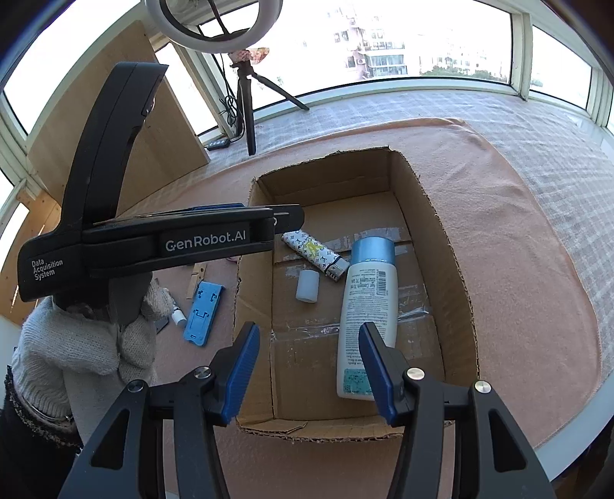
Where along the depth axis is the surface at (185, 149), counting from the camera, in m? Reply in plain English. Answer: From where the picture was taken, the surface at (185, 149) is about 0.419 meters away.
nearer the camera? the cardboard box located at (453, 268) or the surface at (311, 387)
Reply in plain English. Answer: Of the cardboard box located at (453, 268) and the surface at (311, 387), the camera is closer to the cardboard box located at (453, 268).
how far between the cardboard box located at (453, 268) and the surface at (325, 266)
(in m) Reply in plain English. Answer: Measured in 3D, the distance from the cardboard box located at (453, 268) to the surface at (325, 266) is 0.121 meters.
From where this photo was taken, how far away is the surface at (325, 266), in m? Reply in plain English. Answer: In camera coordinates, the surface at (325, 266) has a depth of 0.232 meters.
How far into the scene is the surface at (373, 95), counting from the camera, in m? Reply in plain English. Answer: The estimated depth of the surface at (373, 95) from the camera is 0.442 meters.
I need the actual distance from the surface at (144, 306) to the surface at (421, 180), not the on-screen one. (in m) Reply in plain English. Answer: From the surface at (144, 306) to the surface at (421, 180) it is 0.323 meters.
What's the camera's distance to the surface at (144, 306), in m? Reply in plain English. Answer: From where the picture was taken, the surface at (144, 306) is about 0.106 meters away.
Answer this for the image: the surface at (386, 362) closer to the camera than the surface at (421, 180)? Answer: Yes
